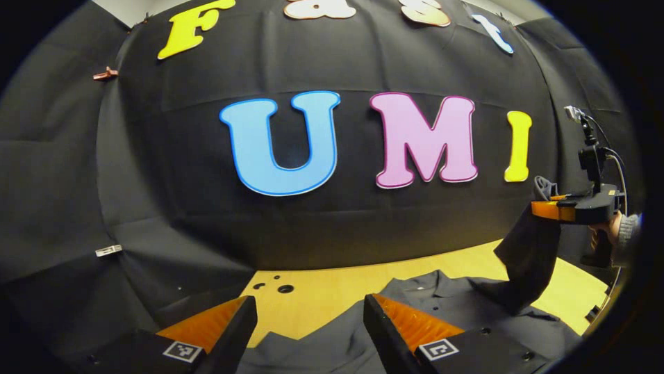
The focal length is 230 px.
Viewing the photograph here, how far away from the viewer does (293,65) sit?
1.817 ft

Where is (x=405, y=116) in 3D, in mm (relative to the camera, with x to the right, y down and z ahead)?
(217, -231, 590)

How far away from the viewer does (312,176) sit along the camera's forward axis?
61.8 centimetres

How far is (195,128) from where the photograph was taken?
1.859ft

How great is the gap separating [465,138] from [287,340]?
0.797 meters

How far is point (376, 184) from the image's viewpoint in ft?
2.126

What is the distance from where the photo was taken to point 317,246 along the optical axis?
699 millimetres

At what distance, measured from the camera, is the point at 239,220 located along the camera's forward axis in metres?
0.649

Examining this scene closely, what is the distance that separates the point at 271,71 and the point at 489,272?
975mm

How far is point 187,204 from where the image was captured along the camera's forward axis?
0.617 m

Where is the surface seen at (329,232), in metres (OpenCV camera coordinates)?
(-0.006, 0.163, 0.687)

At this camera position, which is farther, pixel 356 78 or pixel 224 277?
pixel 224 277

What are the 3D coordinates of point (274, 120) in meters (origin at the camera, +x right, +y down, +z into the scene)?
(-0.156, -0.214, 0.583)

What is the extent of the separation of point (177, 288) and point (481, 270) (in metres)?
1.060

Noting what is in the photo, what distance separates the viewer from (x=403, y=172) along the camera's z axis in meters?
0.632

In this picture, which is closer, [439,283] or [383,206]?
[439,283]

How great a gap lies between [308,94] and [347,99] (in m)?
0.109

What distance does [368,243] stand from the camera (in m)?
0.706

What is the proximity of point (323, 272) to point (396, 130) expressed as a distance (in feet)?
1.846

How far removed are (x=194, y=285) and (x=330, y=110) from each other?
815 millimetres
